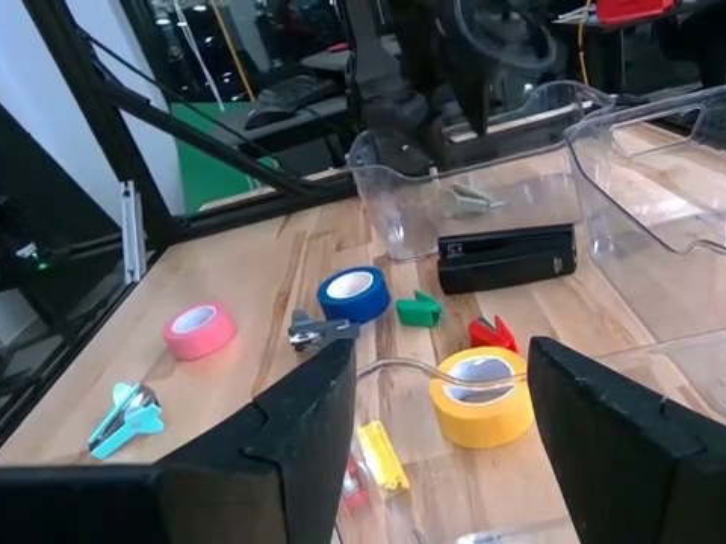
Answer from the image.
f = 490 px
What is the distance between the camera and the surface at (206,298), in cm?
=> 55.9 cm
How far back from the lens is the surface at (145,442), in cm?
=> 36.6 cm
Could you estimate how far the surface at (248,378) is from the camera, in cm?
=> 39.8 cm
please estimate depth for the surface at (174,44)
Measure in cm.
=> 348.2 cm
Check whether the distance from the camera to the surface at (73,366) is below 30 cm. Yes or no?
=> no
